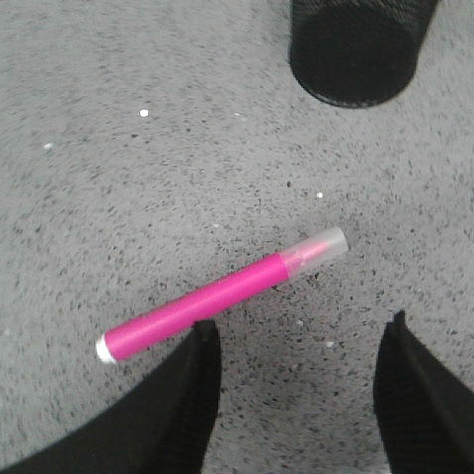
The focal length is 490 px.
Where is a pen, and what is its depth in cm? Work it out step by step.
Pixel: (168, 320)
Endpoints: (97, 353), (343, 238)
Size in pixels = sqrt((343 - 97)^2 + (353 - 238)^2) = 272 px
Real size: about 13.4 cm
Distance from the camera = focal length * real size / size in pixels = 490 * 13.4 / 272 = 24.1 cm
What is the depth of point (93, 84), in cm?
30.6
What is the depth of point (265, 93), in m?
0.31
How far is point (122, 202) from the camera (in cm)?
27.6
